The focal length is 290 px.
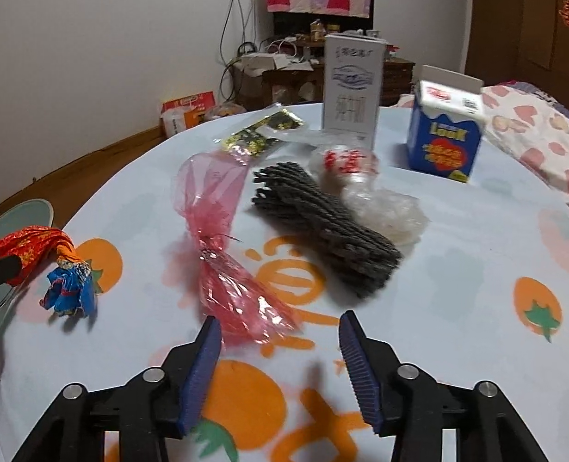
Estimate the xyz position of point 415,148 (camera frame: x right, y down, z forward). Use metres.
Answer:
(0.138, -0.088, 0.270)

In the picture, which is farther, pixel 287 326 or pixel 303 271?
pixel 303 271

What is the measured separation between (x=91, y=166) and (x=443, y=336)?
2120 mm

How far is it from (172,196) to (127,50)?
1.844 meters

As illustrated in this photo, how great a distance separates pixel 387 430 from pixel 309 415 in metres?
0.074

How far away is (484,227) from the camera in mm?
212

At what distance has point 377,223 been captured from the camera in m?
0.180

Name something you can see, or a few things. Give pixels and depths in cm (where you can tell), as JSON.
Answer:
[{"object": "blue milk carton", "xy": [445, 130], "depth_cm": 24.2}, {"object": "wrapper", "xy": [54, 264]}, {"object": "pink plastic bag", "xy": [233, 289], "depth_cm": 14.9}, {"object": "clear plastic bag", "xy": [374, 195]}, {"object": "gold packet", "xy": [258, 135]}, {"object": "tall white carton", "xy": [350, 89], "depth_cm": 24.8}]

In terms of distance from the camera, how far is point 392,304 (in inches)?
6.53

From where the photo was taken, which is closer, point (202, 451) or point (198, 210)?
point (202, 451)

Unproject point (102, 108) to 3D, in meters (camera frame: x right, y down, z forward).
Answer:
(-1.214, -0.851, 1.519)

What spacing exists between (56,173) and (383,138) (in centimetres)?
212.5

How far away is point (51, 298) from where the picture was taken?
0.140m

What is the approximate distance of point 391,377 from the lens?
7.2 centimetres

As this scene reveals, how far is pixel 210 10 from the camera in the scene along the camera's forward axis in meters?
1.460

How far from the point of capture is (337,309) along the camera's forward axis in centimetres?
16.6

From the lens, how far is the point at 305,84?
67.26 inches

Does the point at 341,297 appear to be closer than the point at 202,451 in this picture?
No
